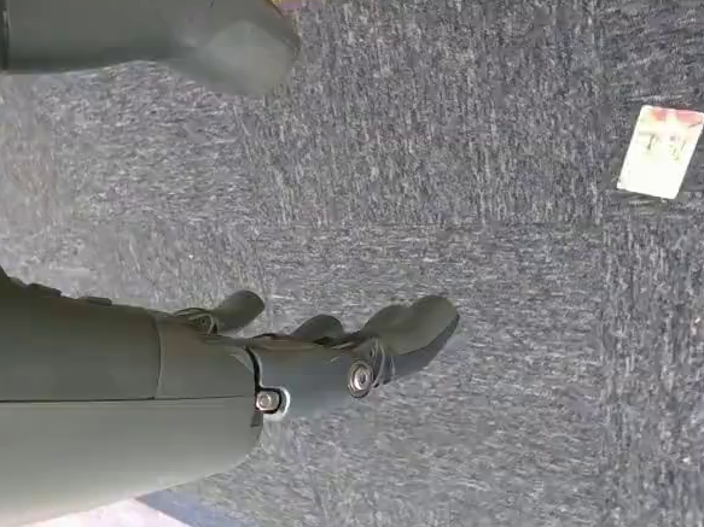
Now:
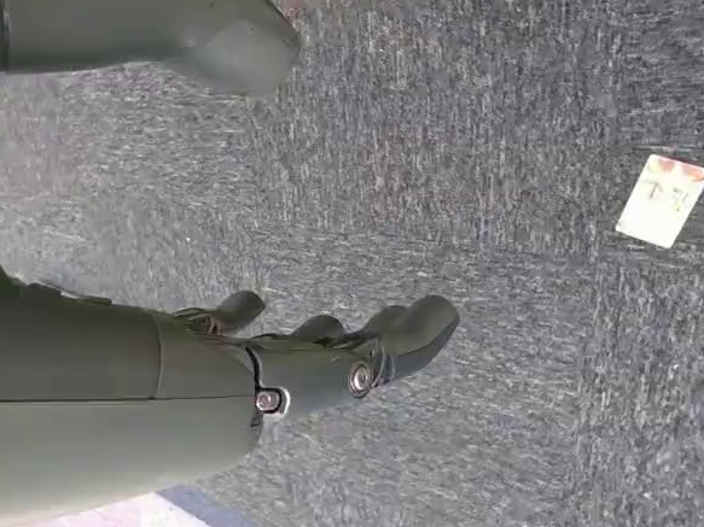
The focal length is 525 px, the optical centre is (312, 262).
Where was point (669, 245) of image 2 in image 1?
[674, 196]
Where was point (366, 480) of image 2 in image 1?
[395, 482]
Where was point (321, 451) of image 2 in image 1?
[347, 457]
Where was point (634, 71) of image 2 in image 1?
[615, 25]
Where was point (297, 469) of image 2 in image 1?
[324, 479]
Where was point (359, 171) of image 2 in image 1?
[352, 164]
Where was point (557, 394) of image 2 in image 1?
[579, 366]
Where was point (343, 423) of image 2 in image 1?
[365, 425]
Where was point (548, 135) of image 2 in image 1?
[537, 101]
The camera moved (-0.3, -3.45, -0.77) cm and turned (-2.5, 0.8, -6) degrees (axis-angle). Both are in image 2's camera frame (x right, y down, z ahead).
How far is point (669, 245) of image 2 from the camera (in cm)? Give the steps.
Same point in image 1: (674, 196)
Lens distortion: small
Without the rotation = (674, 196) rotated by (2.5, -0.8, 6) degrees = (671, 211)
Shift in y = 211 - 245 = -34 px
Pixels from centre = 211 - 262 = -51 px
Depth = (focal length * move down - pixels from centre * move ahead) / shift = (525 * (-3.45) - (-51) * (-0.77)) / (-34) = (-1811.25 - 39.27) / (-34) = -1850.52 / (-34) = 54.4 cm
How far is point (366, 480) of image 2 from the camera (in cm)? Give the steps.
Same point in image 1: (395, 482)
Lens distortion: small
Without the rotation = (395, 482) rotated by (2.5, -0.8, 6) degrees = (364, 462)
Shift in y = 462 - 480 = -18 px
Pixels from centre = 462 - 262 = 200 px
Depth = (focal length * move down - pixels from centre * move ahead) / shift = (525 * (-3.45) - 200 * (-0.77)) / (-18) = (-1811.25 - (-154)) / (-18) = -1657.25 / (-18) = 92.1 cm
